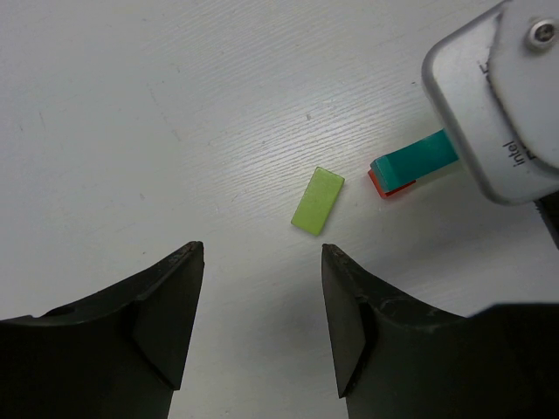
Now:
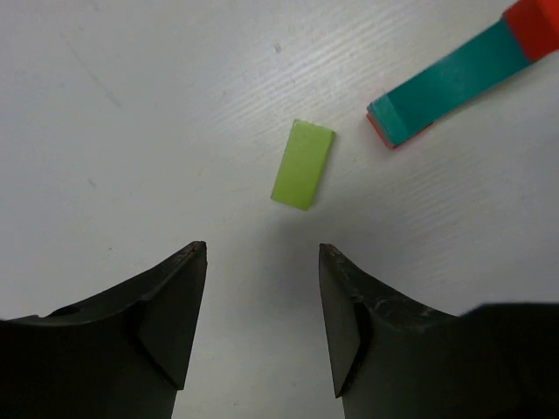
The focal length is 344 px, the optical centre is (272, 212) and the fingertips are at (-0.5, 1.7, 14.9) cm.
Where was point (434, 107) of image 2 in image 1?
[420, 167]
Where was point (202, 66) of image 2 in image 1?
[249, 121]
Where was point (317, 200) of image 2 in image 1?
[325, 231]
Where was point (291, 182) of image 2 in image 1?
[308, 213]
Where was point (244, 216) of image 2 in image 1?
[263, 238]
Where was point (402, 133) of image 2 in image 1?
[394, 182]
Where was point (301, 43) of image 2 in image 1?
[326, 116]
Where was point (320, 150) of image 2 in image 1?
[332, 192]
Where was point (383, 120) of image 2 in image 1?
[381, 171]
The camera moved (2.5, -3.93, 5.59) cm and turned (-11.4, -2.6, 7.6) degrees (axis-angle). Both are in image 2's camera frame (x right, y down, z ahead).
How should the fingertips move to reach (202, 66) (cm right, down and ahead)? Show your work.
In image 1: (249, 121)
Lens distortion: small
With the camera's turn undone = (249, 121) rotated by (11.4, 2.6, -7.6) degrees = (246, 46)
Disparity in x = 246 - 202 = 44 px
Pixels from centre = 246 - 272 = -26 px
Depth = (focal length * move right - pixels from centre * move ahead) / disparity = (344 * 2.5 - (-26) * 5.59) / 44 = (860 - (-145.34)) / 44 = 1005.34 / 44 = 22.8 cm
Right of the camera = (x - centre x) * depth / focal length = (202 - 272) * 22.8 / 344 = -4.6 cm
Down from the camera = (y - centre y) * depth / focal length = (66 - 212) * 22.8 / 344 = -9.7 cm
Offset = (right, down, depth) - fingertips = (-4.6, -9.7, 22.8) - (-0.5, 1.7, 14.9) = (-4.1, -11.4, 7.9) cm
Between the fingers? no
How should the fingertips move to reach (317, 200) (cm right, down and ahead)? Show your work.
In image 1: (325, 231)
Lens distortion: small
With the camera's turn undone = (325, 231) rotated by (11.4, 2.6, -7.6) degrees = (339, 154)
Disparity in y = 154 - 200 = -46 px
Pixels from centre = 154 - 212 = -58 px
Depth = (focal length * move down - pixels from centre * move ahead) / disparity = (344 * (-3.93) - (-58) * 5.59) / (-46) = (-1351.92 - (-324.22)) / (-46) = -1027.7 / (-46) = 22.3 cm
Right of the camera = (x - centre x) * depth / focal length = (317 - 272) * 22.3 / 344 = 2.9 cm
Down from the camera = (y - centre y) * depth / focal length = (200 - 212) * 22.3 / 344 = -0.8 cm
Offset = (right, down, depth) - fingertips = (2.9, -0.8, 22.3) - (-0.5, 1.7, 14.9) = (3.4, -2.5, 7.4) cm
Between the fingers? no
